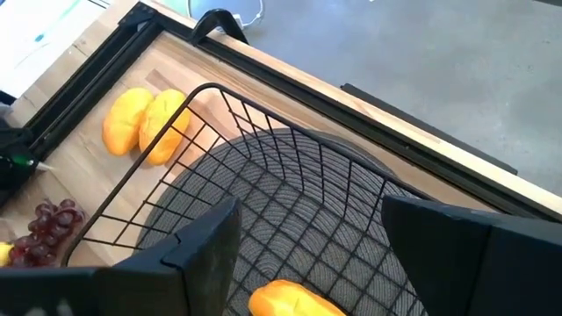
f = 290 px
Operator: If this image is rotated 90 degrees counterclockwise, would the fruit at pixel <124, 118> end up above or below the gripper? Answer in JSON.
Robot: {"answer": "below"}
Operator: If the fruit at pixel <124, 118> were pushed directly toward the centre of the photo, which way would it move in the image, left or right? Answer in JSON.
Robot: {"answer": "right"}
